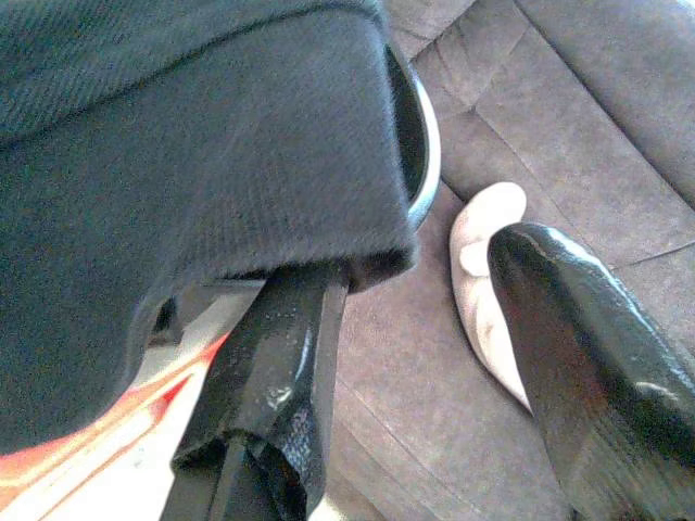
How far from the camera would you say pixel column 604, row 109 is? Report lengths in centimetres. -> 76.8 centimeters
How far does the camera sit from pixel column 141, row 250? Report lengths in centimetres. -> 8.2 centimeters
Say the depth of pixel column 584, row 469. Report lengths in centimetres. -> 6.4 centimeters
What's farther from the viewpoint: pixel column 90, row 360 or pixel column 564, row 188? -> pixel column 564, row 188
At what distance from the camera does pixel column 348, row 166 appear? Report lengths in centimetres. -> 8.1 centimeters
